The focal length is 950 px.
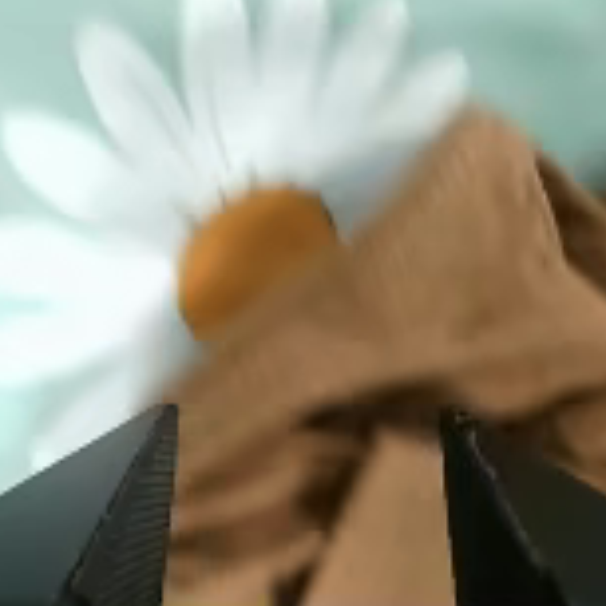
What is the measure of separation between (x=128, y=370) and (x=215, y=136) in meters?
0.053

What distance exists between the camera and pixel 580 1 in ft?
0.721

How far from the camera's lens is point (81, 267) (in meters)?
0.189

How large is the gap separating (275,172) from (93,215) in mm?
39

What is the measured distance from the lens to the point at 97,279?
19.1 centimetres

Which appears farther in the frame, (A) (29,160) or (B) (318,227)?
(B) (318,227)

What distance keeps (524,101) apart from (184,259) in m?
0.090

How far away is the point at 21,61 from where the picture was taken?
166 mm

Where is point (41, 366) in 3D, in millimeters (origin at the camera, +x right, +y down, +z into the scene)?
(-53, 13, 194)

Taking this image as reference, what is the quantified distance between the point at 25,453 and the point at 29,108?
0.074 metres

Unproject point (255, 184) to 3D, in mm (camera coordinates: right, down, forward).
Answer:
(-10, -25, 199)

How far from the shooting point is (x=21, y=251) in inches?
7.15

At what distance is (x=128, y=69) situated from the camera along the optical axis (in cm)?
17.6

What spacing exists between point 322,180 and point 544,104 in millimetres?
61

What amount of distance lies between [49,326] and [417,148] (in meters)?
0.090

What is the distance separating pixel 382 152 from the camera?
21.1cm

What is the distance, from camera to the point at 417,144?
0.705ft

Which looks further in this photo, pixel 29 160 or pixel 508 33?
pixel 508 33

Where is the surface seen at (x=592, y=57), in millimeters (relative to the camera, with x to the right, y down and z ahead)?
(70, -60, 229)

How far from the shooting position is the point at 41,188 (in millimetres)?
178
